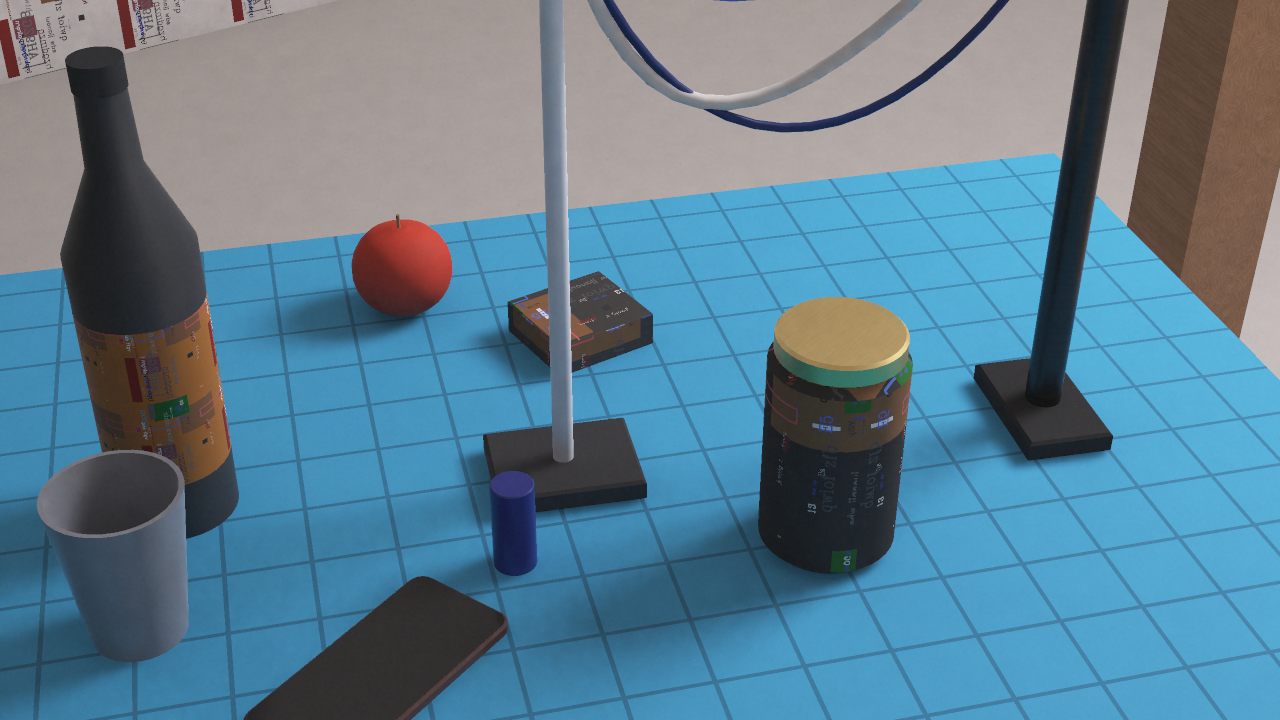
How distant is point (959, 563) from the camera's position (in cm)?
102.6

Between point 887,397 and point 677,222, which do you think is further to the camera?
point 677,222

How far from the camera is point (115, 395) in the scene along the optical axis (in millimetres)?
982

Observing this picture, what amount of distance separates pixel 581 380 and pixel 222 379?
0.820 feet

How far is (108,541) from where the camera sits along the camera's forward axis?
89.1 cm

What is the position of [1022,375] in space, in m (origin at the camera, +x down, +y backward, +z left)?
(0.011, -1.167, -0.262)

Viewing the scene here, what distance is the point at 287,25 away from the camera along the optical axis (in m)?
4.11

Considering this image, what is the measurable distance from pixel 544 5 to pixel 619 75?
2998 millimetres

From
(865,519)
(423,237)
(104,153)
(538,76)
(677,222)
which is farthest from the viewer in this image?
(538,76)

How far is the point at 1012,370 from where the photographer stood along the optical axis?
1.17 metres

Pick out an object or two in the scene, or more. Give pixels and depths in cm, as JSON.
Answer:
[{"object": "cylinder", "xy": [513, 523], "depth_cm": 99.1}, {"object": "jar", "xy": [834, 433], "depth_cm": 95.3}]

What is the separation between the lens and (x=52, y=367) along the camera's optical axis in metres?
1.20

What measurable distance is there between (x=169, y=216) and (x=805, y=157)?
8.791 ft

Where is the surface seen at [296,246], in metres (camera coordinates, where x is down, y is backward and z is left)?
(-0.089, -1.340, 0.270)

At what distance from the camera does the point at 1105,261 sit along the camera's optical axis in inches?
52.19

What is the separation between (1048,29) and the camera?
4.11 meters

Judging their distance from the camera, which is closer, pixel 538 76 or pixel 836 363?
pixel 836 363

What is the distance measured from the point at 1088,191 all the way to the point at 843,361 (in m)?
0.22
